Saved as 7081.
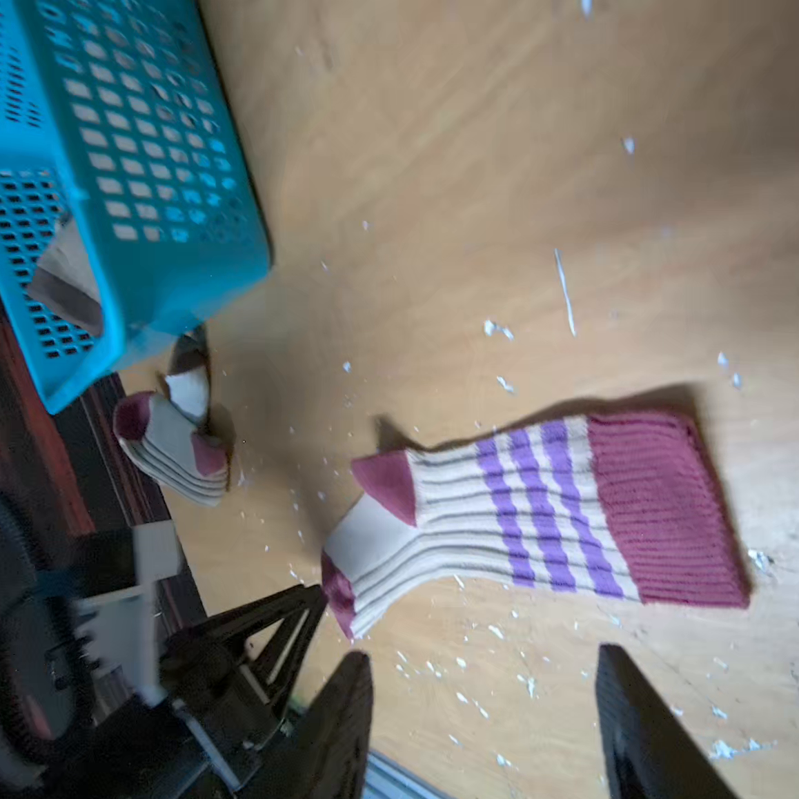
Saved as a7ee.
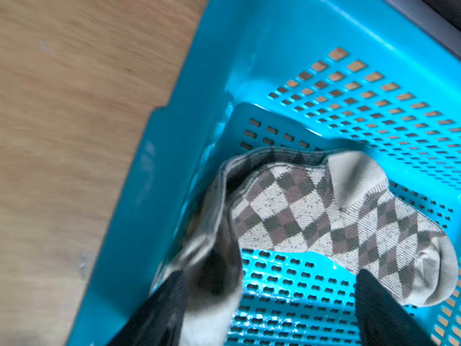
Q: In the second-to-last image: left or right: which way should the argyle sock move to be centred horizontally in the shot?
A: left
